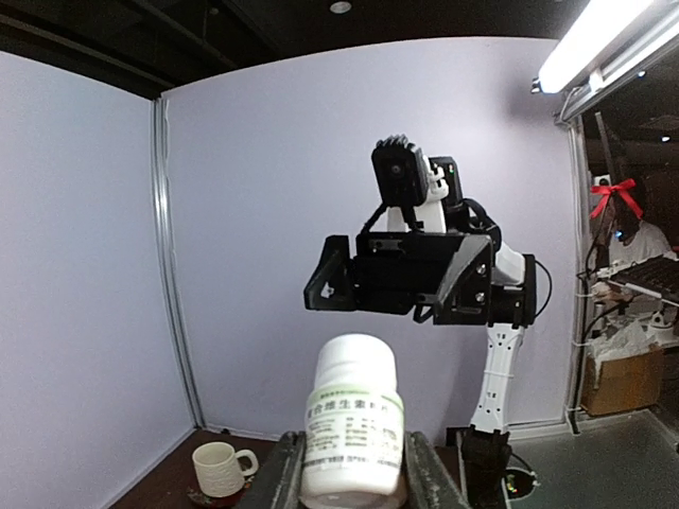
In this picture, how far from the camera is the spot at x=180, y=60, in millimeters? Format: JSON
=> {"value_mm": 2670}
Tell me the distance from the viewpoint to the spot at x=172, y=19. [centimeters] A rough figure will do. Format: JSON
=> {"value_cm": 200}
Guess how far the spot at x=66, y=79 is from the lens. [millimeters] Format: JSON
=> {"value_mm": 535}
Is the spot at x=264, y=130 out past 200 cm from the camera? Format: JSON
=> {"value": false}
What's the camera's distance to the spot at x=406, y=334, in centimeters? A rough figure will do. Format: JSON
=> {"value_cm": 79}
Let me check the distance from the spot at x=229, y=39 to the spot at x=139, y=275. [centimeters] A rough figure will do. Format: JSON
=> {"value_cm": 292}
